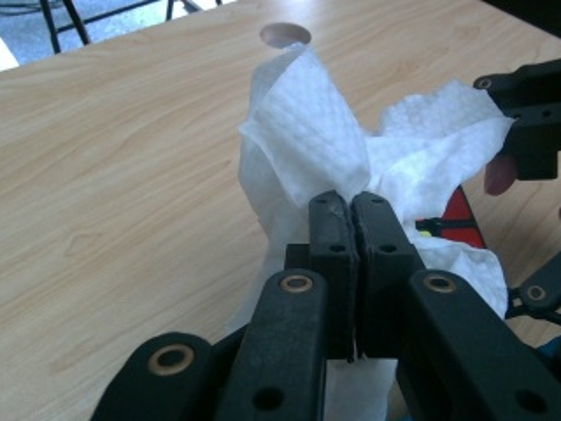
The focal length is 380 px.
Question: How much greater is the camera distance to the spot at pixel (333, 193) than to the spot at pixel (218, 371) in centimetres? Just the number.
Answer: 4.4

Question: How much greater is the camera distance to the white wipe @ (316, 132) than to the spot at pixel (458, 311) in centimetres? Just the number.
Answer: 4.6

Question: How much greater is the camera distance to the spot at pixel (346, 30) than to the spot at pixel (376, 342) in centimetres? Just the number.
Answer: 29.9

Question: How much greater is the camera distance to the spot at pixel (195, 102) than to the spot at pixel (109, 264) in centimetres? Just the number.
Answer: 8.5

